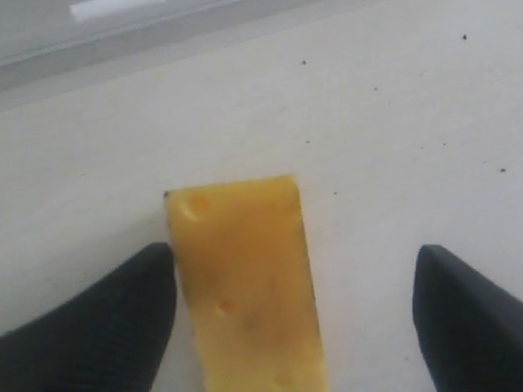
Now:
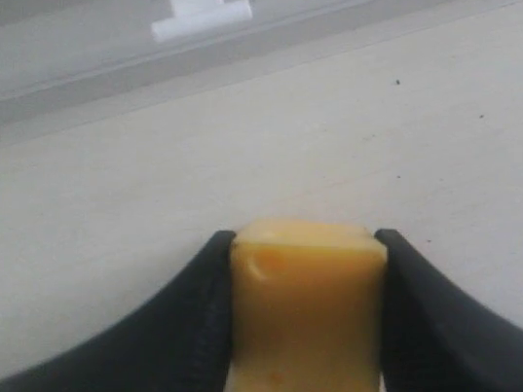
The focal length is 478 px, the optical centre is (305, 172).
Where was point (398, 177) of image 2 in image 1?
[307, 142]
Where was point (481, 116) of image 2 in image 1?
[376, 88]
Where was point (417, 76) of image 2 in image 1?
[320, 56]
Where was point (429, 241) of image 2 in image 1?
[335, 194]
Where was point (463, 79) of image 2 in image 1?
[359, 58]
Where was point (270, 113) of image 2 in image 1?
[189, 92]
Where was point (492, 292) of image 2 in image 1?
[388, 231]
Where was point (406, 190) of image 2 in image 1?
[314, 152]
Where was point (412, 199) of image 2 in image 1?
[320, 160]
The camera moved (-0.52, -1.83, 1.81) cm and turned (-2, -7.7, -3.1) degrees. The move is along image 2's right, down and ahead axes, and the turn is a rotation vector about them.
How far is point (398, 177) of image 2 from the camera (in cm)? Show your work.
In image 1: (307, 142)
Lens distortion: small
With the camera's turn undone = (307, 142) rotated by (2, 7.7, 3.1) degrees = (374, 127)
Shift in y = 127 − 177 = -50 px
Pixels from centre = 127 − 172 = -45 px
Depth = (focal length × move down − pixels from centre × move ahead) / shift = (478 × (-1.83) − (-45) × 1.81) / (-50) = (-874.74 − (-81.45)) / (-50) = -793.29 / (-50) = 15.9 cm
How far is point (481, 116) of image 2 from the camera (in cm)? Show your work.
In image 1: (376, 88)
Lens distortion: small
With the camera's turn undone = (376, 88) rotated by (2, 7.7, 3.1) degrees = (449, 74)
Shift in y = 74 − 116 = -42 px
Pixels from centre = 74 − 172 = -98 px
Depth = (focal length × move down − pixels from centre × move ahead) / shift = (478 × (-1.83) − (-98) × 1.81) / (-42) = (-874.74 − (-177.38)) / (-42) = -697.36 / (-42) = 16.6 cm
